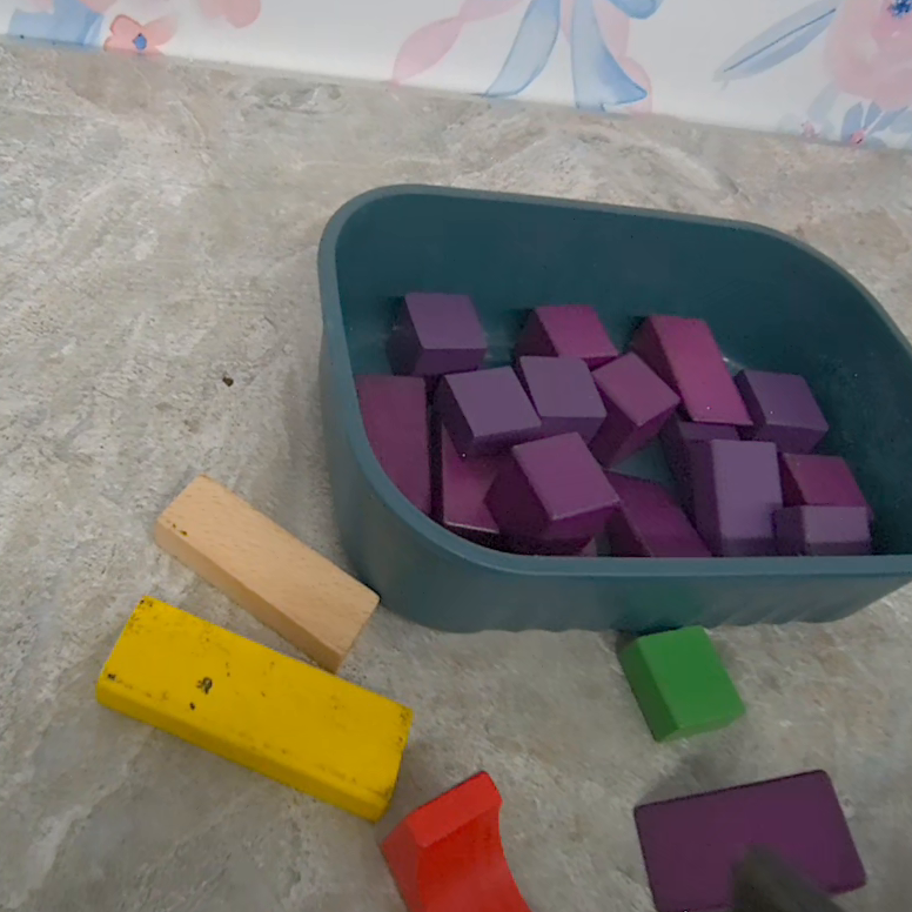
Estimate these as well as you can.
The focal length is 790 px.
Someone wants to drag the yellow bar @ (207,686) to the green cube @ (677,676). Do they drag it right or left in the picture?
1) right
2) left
1
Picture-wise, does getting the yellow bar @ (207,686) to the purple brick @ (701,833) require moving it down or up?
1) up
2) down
2
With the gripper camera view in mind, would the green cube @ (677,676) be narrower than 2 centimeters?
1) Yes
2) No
2
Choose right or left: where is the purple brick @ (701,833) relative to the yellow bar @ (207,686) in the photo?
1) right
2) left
1
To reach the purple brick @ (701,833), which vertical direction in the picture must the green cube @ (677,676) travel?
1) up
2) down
2
